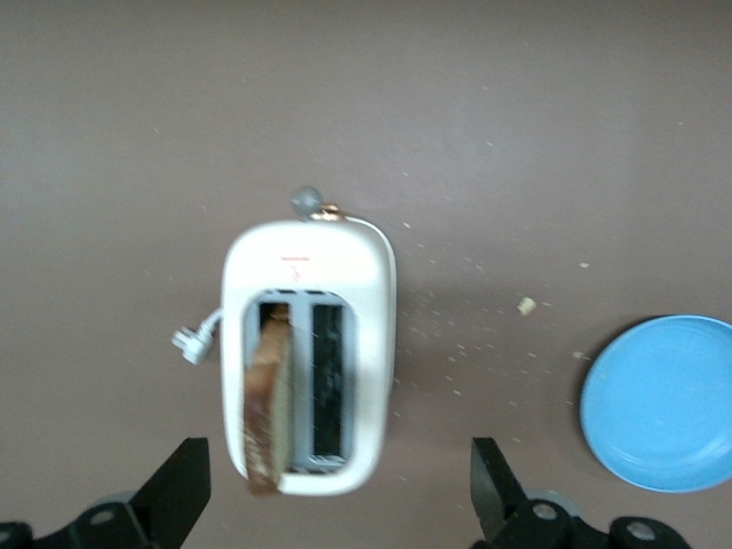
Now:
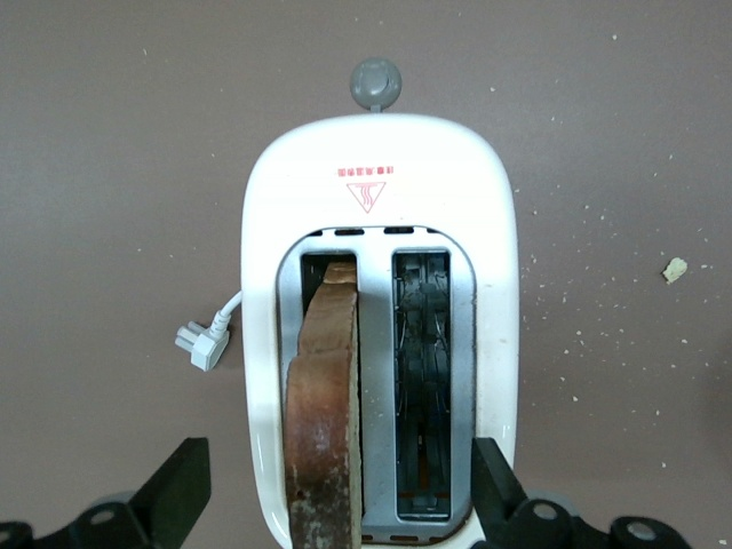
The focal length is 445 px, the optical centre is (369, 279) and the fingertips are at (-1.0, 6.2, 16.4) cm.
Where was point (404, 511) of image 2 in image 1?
[316, 456]
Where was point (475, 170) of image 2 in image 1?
[359, 261]
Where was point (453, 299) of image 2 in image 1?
[345, 332]
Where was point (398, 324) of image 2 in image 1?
[314, 345]
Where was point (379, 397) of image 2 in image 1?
[301, 388]
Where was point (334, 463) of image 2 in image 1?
[264, 418]
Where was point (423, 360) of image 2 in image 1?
[327, 367]
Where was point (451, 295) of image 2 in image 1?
[344, 330]
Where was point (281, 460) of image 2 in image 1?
[244, 424]
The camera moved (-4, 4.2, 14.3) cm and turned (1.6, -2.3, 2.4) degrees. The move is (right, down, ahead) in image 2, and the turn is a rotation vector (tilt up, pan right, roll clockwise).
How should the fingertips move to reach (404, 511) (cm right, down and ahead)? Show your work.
In image 1: (316, 456)
Lens distortion: small
With the camera's turn undone = (316, 456) rotated by (-1.6, 2.3, -2.4) degrees = (341, 472)
Parallax in x = 341 - 404 = -63 px
Pixels from centre = 341 - 369 = -28 px
Depth = (focal length * move right - pixels from centre * move ahead) / parallax = (445 * (-4) - (-28) * 14.3) / (-63) = (-1780 - (-400.4)) / (-63) = -1379.6 / (-63) = 21.9 cm
Right of the camera = (x - centre x) * depth / focal length = (404 - 369) * 21.9 / 445 = 1.7 cm
Down from the camera = (y - centre y) * depth / focal length = (511 - 279) * 21.9 / 445 = 11.4 cm
Offset = (right, down, depth) - fingertips = (1.7, 11.4, 21.9) - (-1.0, 6.2, 16.4) = (2.7, 5.2, 5.5) cm
Between the fingers? no
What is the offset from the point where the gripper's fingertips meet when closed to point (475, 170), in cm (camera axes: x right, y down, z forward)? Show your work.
In image 1: (359, 261)
Lens distortion: small
With the camera's turn undone = (359, 261) rotated by (-1.6, 2.3, -2.4) degrees = (376, 273)
Parallax in y = 273 - 170 = 103 px
Pixels from centre = 273 - 279 = -6 px
Depth = (focal length * move down - pixels from centre * move ahead) / parallax = (445 * 4.2 - (-6) * 14.3) / 103 = (1869 - (-85.8)) / 103 = 1954.8 / 103 = 19.0 cm
Right of the camera = (x - centre x) * depth / focal length = (475 - 369) * 19.0 / 445 = 4.5 cm
Down from the camera = (y - centre y) * depth / focal length = (170 - 279) * 19.0 / 445 = -4.7 cm
Offset = (right, down, depth) - fingertips = (4.5, -4.7, 19.0) - (-1.0, 6.2, 16.4) = (5.5, -10.9, 2.6) cm
Between the fingers? no
